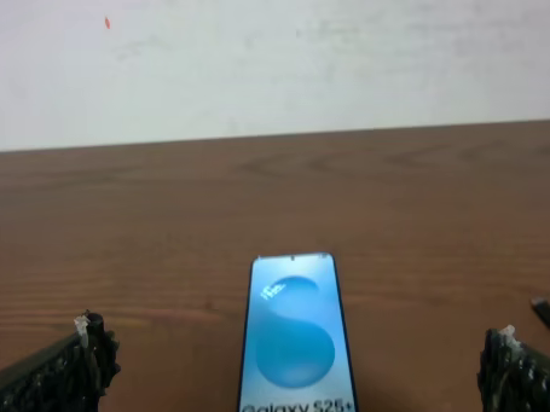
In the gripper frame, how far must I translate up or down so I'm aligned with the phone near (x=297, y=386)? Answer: down: 137 mm
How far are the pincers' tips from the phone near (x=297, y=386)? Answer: 174 mm
